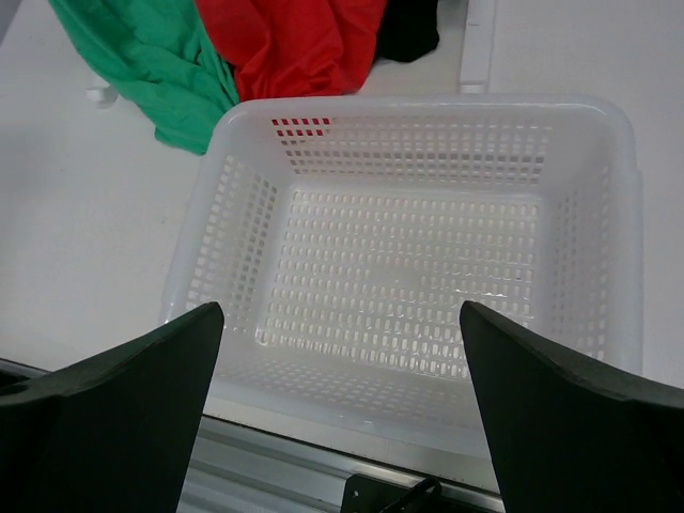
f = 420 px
- range offset the spot at pixel (154,420) behind the spot at pixel (585,407): 26 millimeters
- farther from camera (the spot at pixel (544,354) vs the spot at pixel (504,181)): the spot at pixel (504,181)
- est. distance the spot at pixel (585,407) to the spot at pixel (154,420): 93 millimeters
- the spot at pixel (170,457) distance from viewpoint: 108 millimeters
- the spot at pixel (488,385) depth value: 122 millimeters
- the spot at pixel (649,370) camera distance: 336 millimeters
